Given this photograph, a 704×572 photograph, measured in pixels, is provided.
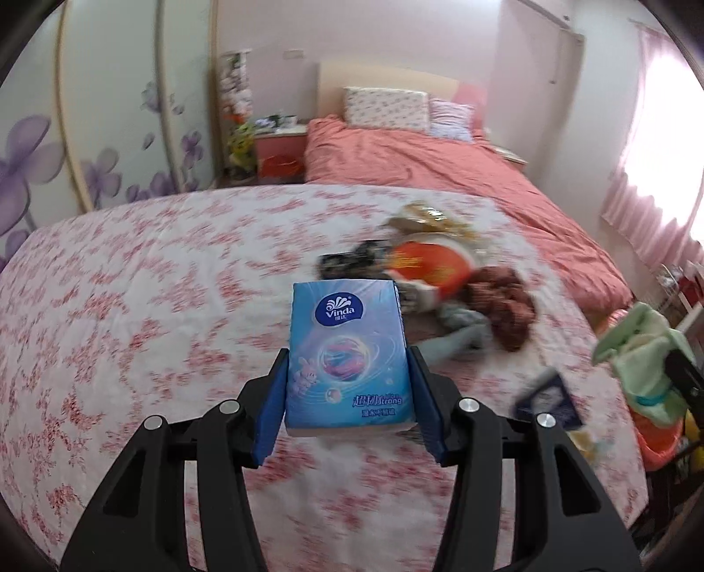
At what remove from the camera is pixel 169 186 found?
132.0 cm

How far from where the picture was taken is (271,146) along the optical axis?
1778 mm

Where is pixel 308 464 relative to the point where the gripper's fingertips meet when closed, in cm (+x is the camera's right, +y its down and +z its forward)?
(-2.7, 7.9, 1.6)

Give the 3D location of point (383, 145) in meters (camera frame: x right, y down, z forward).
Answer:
(0.203, -0.882, 1.521)

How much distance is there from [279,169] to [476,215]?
1744mm

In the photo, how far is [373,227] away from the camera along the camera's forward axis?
34.3 cm

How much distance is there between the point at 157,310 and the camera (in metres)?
0.22

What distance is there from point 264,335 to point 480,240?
0.25m

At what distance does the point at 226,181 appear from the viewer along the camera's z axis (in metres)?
2.08

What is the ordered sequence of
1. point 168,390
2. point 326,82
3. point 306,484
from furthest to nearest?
point 326,82 > point 168,390 > point 306,484

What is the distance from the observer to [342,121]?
181.2cm

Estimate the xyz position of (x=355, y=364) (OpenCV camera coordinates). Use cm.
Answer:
(0.2, 3.1, 10.7)

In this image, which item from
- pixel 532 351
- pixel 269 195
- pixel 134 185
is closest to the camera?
pixel 532 351

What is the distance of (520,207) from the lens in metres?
1.10

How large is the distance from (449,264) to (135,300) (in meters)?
0.32

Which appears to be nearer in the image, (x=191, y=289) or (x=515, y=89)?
(x=191, y=289)

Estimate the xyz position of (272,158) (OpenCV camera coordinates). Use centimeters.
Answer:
(-59.5, -97.8, 184.3)

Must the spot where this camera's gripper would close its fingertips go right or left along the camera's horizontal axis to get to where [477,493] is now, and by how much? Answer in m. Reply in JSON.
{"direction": "right", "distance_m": 0.028}

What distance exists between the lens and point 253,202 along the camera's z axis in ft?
1.23

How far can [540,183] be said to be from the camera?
249.6 cm

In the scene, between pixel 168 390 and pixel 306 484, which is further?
pixel 168 390

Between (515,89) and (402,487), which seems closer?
(402,487)

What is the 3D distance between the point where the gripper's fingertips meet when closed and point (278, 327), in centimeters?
11.1

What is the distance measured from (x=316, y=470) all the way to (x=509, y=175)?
187.2cm

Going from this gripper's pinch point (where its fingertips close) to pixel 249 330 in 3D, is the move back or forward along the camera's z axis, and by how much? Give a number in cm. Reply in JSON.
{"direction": "forward", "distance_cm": 8.7}

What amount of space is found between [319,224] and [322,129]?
166.6cm

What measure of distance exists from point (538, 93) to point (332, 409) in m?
3.32
